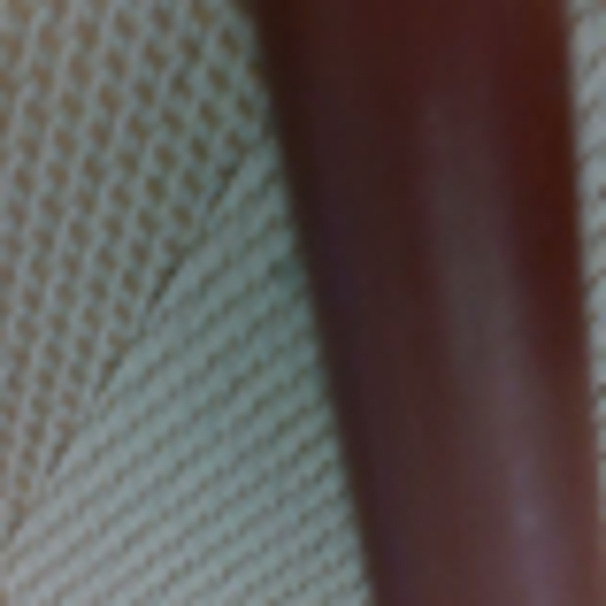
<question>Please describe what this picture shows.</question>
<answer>The picture is a blurry close-up of a smooth, dark reddish-brown object in front of a pale, textured surface with a woven or knitted appearance.</answer>
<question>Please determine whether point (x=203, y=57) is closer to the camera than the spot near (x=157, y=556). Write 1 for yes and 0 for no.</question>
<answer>1</answer>
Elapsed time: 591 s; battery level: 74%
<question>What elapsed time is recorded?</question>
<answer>The recorded elapsed time is 591 s.</answer>
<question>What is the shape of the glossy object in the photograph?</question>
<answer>The glossy object is long and smooth, with a gently tapering form.</answer>
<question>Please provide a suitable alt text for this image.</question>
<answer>A close view of a shiny dark red-brown object against a pale, textured, fabric-like surface.</answer>
